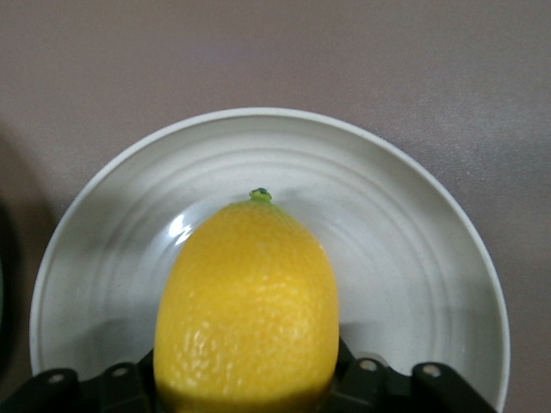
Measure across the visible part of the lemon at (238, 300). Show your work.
Actual size ~ 6.3 cm
Endpoints: (161, 300), (337, 300)
Apparent size = 337 - 161 = 176 px
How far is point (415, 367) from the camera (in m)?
0.109
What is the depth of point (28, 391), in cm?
9.8
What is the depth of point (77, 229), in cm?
14.0
